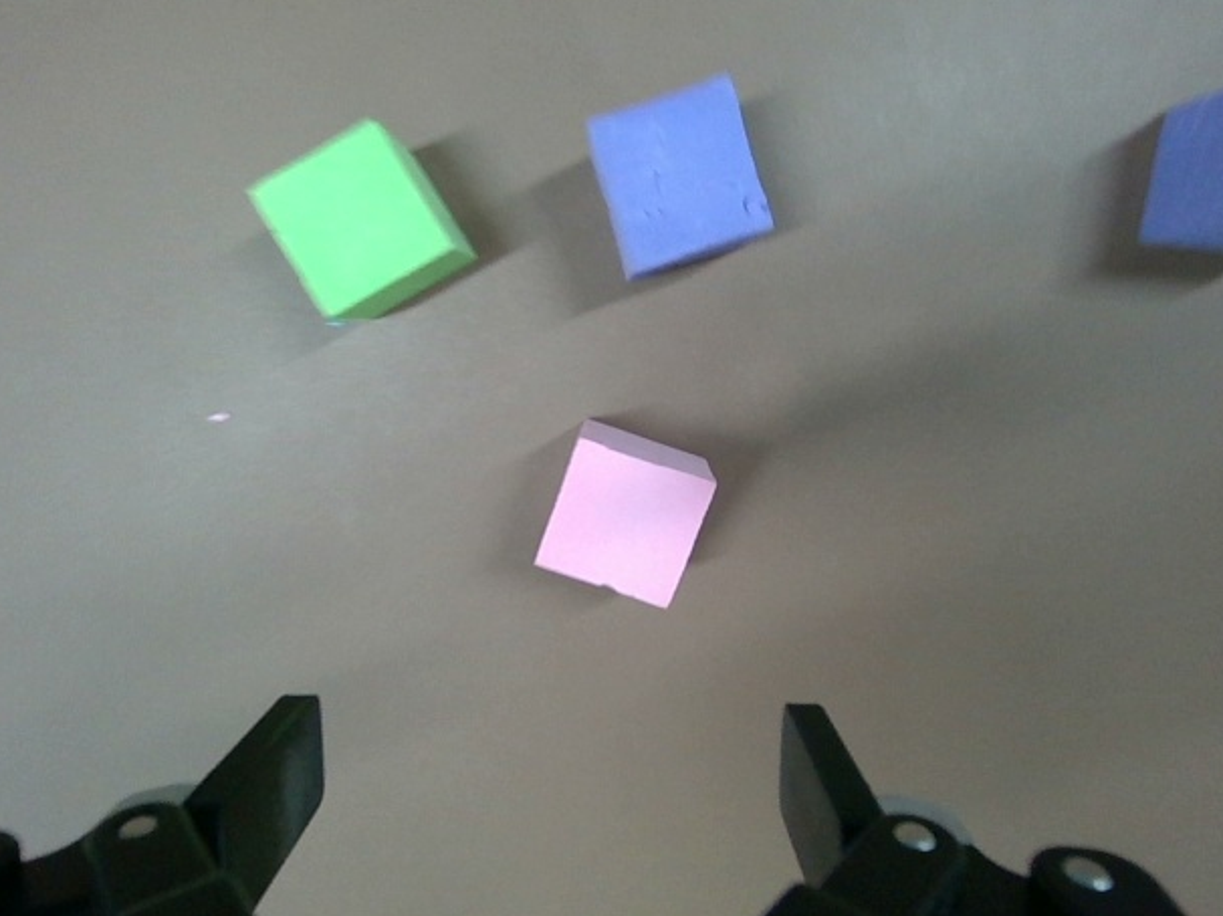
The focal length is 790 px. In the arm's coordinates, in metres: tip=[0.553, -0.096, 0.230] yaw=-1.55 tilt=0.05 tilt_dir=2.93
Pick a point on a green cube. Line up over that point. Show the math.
Green cube: at (356, 214)
Spot straight below the gripper: (582, 536)
Offset right in the picture ~ -0.087 m
Offset up in the picture ~ 0.135 m
Picture right, in the arm's axes = (cos(yaw), sin(yaw)) = (cos(-1.55), sin(-1.55)) = (0.021, -1.000)
Picture up, in the arm's axes = (-sin(yaw), cos(yaw)) = (1.000, 0.021)
Move = offset right * picture right + offset up * picture up = -0.087 * (0.021, -1.000) + 0.135 * (1.000, 0.021) = (0.133, 0.090) m
New position = tip + move = (0.553, -0.096) + (0.133, 0.090) = (0.686, -0.006) m
Distance to move = sqrt(0.133**2 + 0.090**2) = 0.161 m
Lined up before moving (within 0.02 m)? 0.161 >= 0.02, so no
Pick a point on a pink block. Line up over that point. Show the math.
Pink block: at (632, 499)
Spot straight below the gripper: (582, 536)
Offset right in the picture ~ 0.022 m
Offset up in the picture ~ 0.016 m
Picture right, in the arm's axes = (cos(yaw), sin(yaw)) = (cos(-1.55), sin(-1.55)) = (0.021, -1.000)
Picture up, in the arm's axes = (-sin(yaw), cos(yaw)) = (1.000, 0.021)
Move = offset right * picture right + offset up * picture up = 0.022 * (0.021, -1.000) + 0.016 * (1.000, 0.021) = (0.016, -0.022) m
New position = tip + move = (0.553, -0.096) + (0.016, -0.022) = (0.569, -0.118) m
Distance to move = sqrt(0.016**2 + (-0.022)**2) = 0.027 m
Lined up before moving (within 0.02 m)? 0.027 >= 0.02, so no
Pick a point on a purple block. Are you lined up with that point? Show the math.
Purple block: at (673, 156)
Spot straight below the gripper: (582, 536)
Offset right in the picture ~ 0.040 m
Offset up in the picture ~ 0.154 m
Picture right, in the arm's axes = (cos(yaw), sin(yaw)) = (cos(-1.55), sin(-1.55)) = (0.021, -1.000)
Picture up, in the arm's axes = (-sin(yaw), cos(yaw)) = (1.000, 0.021)
Move = offset right * picture right + offset up * picture up = 0.040 * (0.021, -1.000) + 0.154 * (1.000, 0.021) = (0.155, -0.037) m
New position = tip + move = (0.553, -0.096) + (0.155, -0.037) = (0.708, -0.133) m
Distance to move = sqrt(0.155**2 + (-0.037)**2) = 0.159 m
Lined up (within 0.02 m)? 0.159 >= 0.02, so no
